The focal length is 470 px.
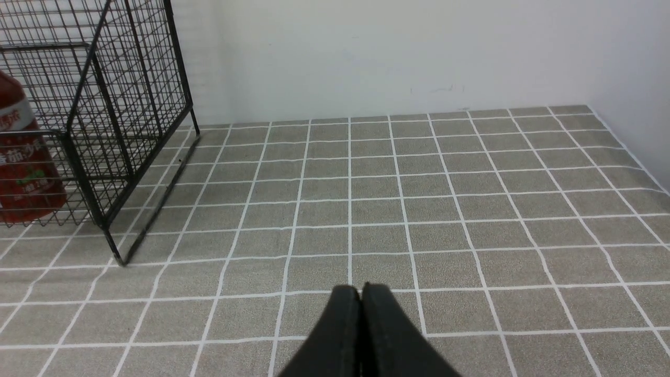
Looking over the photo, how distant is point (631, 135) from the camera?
56.6 centimetres

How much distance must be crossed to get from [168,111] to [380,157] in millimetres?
254

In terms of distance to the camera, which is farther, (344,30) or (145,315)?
(344,30)

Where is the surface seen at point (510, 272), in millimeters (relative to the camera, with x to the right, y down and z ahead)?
(123, 56, 354)

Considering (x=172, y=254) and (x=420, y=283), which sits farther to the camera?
(x=172, y=254)

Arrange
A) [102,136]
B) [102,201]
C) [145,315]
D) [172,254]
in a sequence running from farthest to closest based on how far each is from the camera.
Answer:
[102,136], [102,201], [172,254], [145,315]

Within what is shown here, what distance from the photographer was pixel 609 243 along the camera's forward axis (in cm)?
37.4

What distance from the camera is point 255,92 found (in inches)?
22.58

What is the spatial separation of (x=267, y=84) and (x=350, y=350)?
1.699 feet

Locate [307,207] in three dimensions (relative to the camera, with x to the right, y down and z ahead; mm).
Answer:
(-35, 10, 440)

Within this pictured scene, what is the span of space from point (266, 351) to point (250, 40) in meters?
0.36

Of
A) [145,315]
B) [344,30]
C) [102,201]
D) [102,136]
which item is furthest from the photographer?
[102,136]

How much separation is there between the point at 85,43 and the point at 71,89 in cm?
6.9

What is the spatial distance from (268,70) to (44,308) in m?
0.34

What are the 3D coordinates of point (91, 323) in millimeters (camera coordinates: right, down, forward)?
(-180, 90, 340)

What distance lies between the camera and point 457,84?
56.9 cm

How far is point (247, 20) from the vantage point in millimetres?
521

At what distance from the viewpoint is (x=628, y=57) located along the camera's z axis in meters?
0.55

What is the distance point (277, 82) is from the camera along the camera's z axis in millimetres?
566

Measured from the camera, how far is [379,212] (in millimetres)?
426

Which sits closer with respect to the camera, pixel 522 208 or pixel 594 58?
pixel 522 208

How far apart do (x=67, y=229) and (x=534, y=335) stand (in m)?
0.40

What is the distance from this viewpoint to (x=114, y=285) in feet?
1.22
